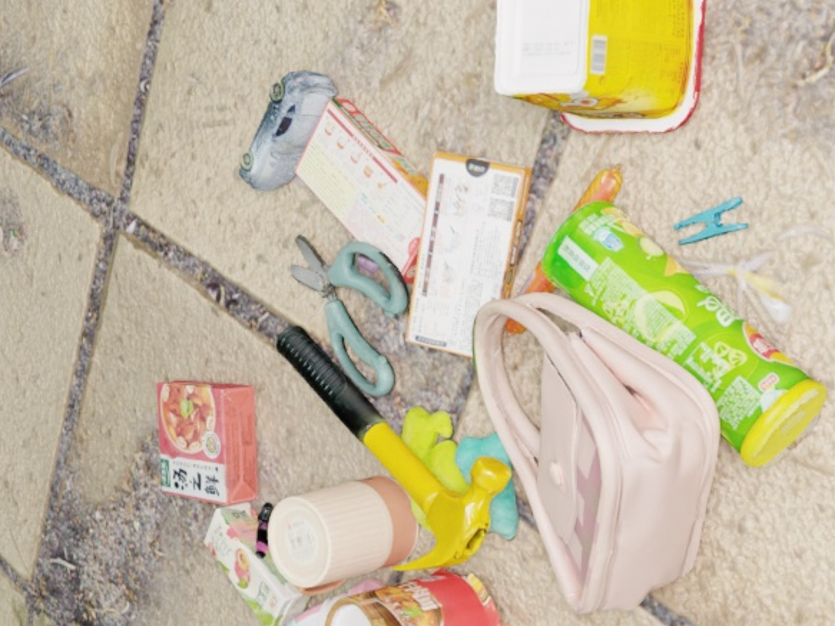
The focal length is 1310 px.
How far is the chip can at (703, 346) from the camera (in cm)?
90.5
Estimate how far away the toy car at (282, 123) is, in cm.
114.1
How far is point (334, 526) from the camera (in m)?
1.099
